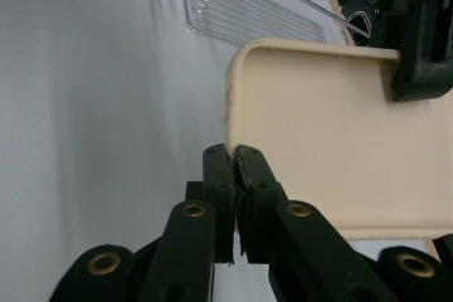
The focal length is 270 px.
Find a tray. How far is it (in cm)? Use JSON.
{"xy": [369, 155], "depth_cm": 10.5}
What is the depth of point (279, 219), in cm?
6.5
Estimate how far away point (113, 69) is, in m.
0.195
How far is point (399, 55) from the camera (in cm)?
10.1
